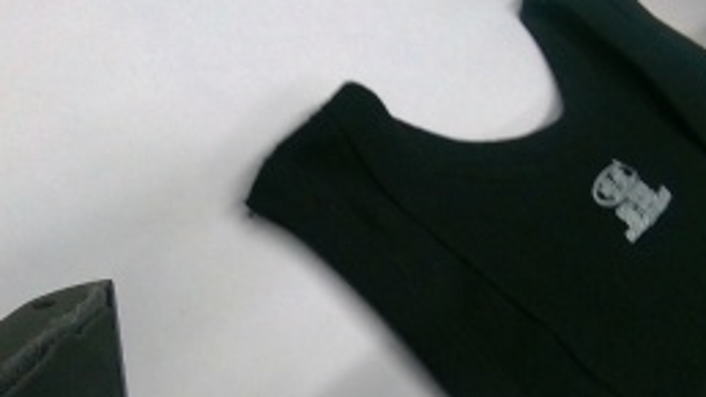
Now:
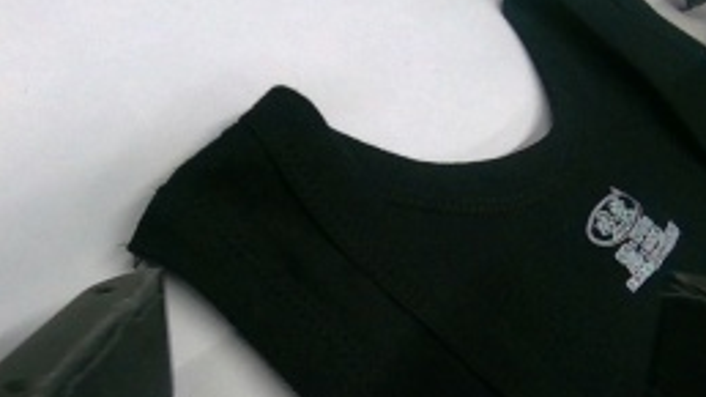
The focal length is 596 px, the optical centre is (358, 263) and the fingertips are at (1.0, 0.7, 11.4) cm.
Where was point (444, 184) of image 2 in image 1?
[479, 158]
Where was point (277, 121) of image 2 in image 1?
[351, 110]
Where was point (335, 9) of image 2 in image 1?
[384, 20]
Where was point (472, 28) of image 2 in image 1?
[495, 33]
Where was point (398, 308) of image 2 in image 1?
[446, 248]
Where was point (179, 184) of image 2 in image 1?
[279, 157]
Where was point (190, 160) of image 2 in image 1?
[287, 139]
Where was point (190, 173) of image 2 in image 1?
[287, 149]
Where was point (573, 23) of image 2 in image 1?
[582, 29]
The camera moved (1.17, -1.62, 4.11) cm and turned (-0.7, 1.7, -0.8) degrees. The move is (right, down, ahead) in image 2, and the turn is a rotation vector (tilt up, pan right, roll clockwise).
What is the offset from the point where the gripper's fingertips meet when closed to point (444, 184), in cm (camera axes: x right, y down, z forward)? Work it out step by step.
Match in image 1: (479, 158)
Lens distortion: small
With the camera's turn undone = (479, 158) rotated by (0.7, -1.7, 0.8) degrees = (462, 153)
Parallax in y = 153 - 184 = -31 px
Pixels from centre = 153 - 263 = -110 px
Depth = (focal length · move down - pixels from centre · move ahead) / parallax = (596 · (-1.62) - (-110) · 4.11) / (-31) = (-965.52 - (-452.1)) / (-31) = -513.42 / (-31) = 16.6 cm
Right of the camera = (x - centre x) · depth / focal length = (444 - 358) · 16.6 / 596 = 2.4 cm
Down from the camera = (y - centre y) · depth / focal length = (184 - 263) · 16.6 / 596 = -2.2 cm
Offset = (right, down, depth) - fingertips = (2.4, -2.2, 16.6) - (1.0, 0.7, 11.4) = (1.4, -2.9, 5.2) cm
Between the fingers? no
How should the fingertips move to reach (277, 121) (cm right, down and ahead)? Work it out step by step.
Match in image 1: (351, 110)
Lens distortion: small
With the camera's turn undone = (351, 110) rotated by (0.7, -1.7, 0.8) degrees = (335, 102)
Parallax in x = 335 - 277 = 58 px
Pixels from centre = 335 - 358 = -23 px
Depth = (focal length · move right - pixels from centre · move ahead) / parallax = (596 · 1.17 - (-23) · 4.11) / 58 = (697.32 - (-94.53)) / 58 = 791.85 / 58 = 13.7 cm
Right of the camera = (x - centre x) · depth / focal length = (277 - 358) · 13.7 / 596 = -1.9 cm
Down from the camera = (y - centre y) · depth / focal length = (121 - 263) · 13.7 / 596 = -3.3 cm
Offset = (right, down, depth) - fingertips = (-1.9, -3.3, 13.7) - (1.0, 0.7, 11.4) = (-2.9, -4.0, 2.3) cm
Between the fingers? no
